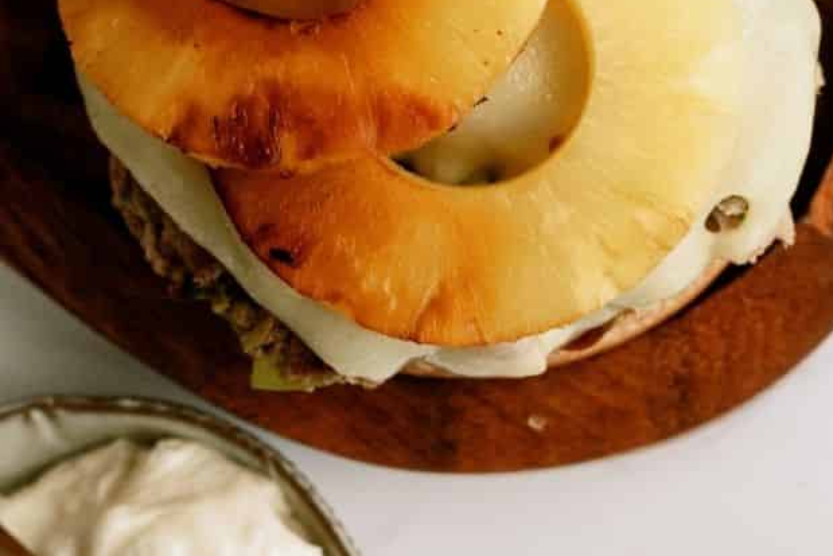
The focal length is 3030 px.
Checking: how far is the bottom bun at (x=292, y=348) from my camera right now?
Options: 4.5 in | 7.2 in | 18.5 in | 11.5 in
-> 18.5 in
